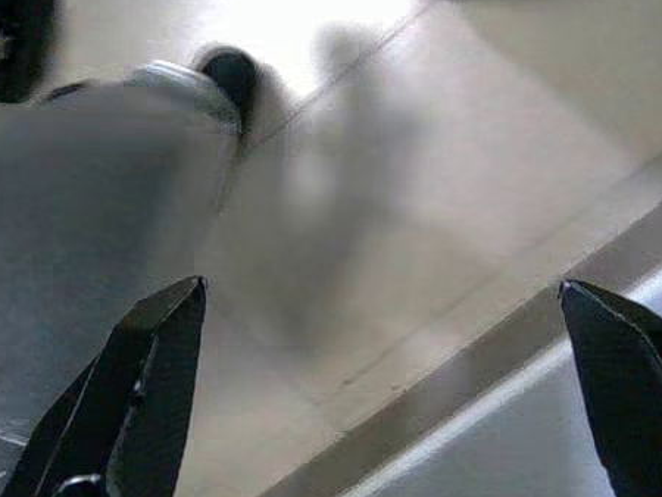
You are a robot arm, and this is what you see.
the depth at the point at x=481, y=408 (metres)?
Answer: Relative to the camera, the point at x=481, y=408 sits at a depth of 0.675 m.
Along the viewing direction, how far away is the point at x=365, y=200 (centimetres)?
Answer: The range from the camera to the point at x=365, y=200 is 67.6 cm.
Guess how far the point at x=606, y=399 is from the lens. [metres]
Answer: Relative to the camera, the point at x=606, y=399 sits at a depth of 0.098 m.
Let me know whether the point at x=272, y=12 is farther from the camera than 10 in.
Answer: yep
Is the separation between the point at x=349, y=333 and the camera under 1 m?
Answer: yep
